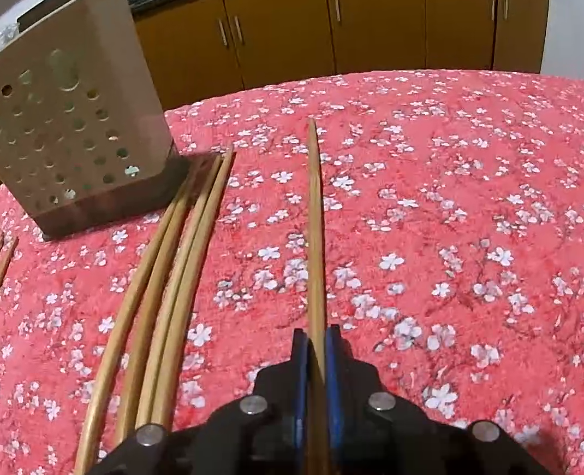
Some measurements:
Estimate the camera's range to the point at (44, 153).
16.7cm
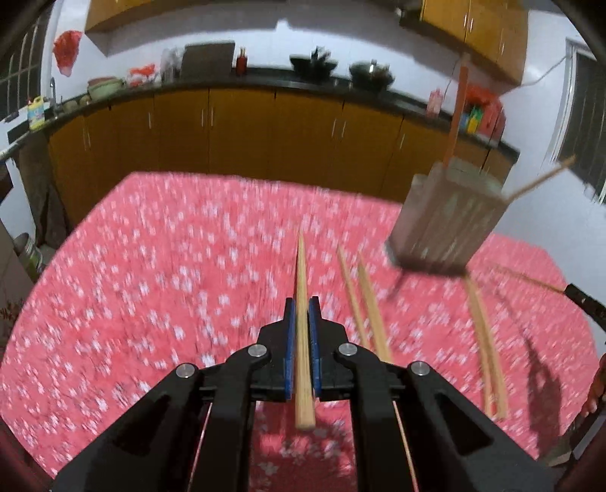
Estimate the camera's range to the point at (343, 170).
140.3cm
